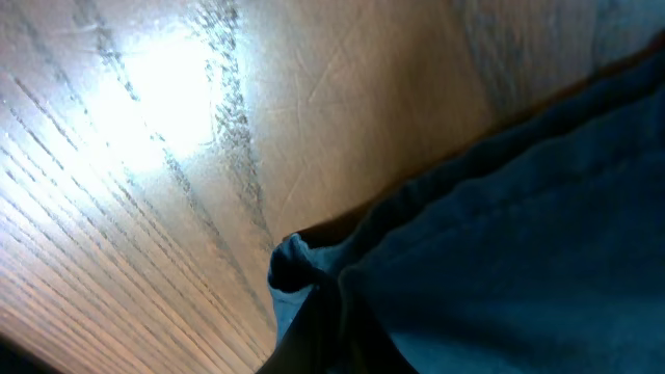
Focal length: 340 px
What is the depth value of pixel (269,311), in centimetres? Close to 11.0 cm.
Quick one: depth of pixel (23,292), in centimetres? Depth: 11.5 cm.
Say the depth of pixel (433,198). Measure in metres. Somewhere near 0.078 m.
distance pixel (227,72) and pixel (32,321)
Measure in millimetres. I'd say 133 mm.
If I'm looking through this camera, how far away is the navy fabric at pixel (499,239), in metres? About 0.080 m.
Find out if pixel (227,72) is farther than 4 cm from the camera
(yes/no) Yes
